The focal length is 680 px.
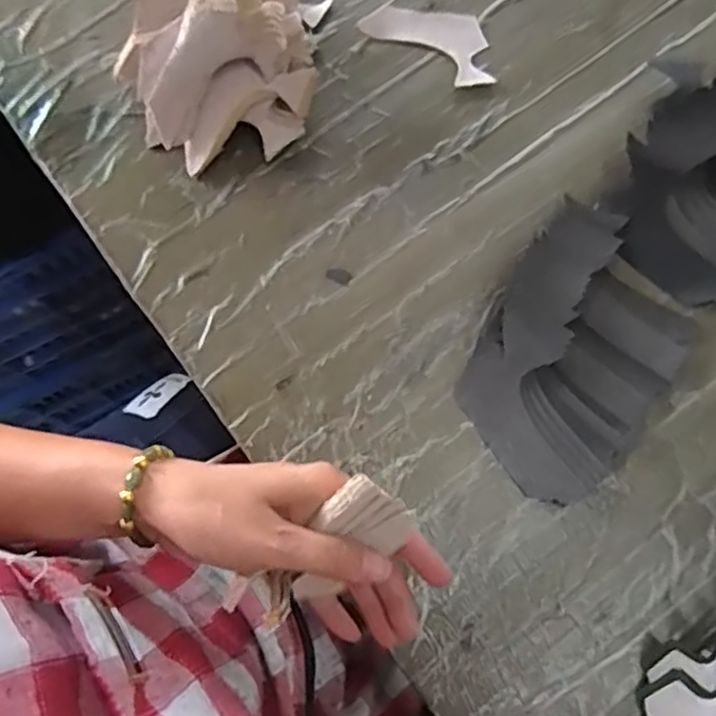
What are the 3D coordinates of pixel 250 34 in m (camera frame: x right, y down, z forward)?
(-0.063, -0.189, 0.405)

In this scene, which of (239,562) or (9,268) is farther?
(9,268)

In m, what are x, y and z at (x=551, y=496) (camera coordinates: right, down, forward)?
(0.115, 0.083, 0.401)

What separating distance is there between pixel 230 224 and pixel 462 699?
31.9cm

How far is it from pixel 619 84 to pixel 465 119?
0.109 meters

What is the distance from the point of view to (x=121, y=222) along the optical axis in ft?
1.454

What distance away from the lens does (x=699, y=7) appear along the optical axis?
0.490 m

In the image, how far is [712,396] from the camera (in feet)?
1.394

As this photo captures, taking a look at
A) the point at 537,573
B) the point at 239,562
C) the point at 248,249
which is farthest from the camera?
the point at 248,249

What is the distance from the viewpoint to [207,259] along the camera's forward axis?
17.23 inches

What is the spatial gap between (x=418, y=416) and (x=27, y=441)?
21.7 centimetres

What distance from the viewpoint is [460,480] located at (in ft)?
1.329

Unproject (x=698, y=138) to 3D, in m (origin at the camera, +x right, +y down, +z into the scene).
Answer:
(0.206, -0.132, 0.418)

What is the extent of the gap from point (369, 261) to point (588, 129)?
0.174 metres

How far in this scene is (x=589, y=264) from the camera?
16.86 inches

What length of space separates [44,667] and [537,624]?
26.7 cm

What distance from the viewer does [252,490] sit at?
0.315 meters

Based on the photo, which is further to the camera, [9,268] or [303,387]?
[9,268]

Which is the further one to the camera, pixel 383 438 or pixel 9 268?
pixel 9 268

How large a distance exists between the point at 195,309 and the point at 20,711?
0.260 meters

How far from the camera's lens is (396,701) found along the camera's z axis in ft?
1.496

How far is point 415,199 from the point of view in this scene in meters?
0.451

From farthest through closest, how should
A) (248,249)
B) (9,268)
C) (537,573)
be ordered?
(9,268)
(248,249)
(537,573)
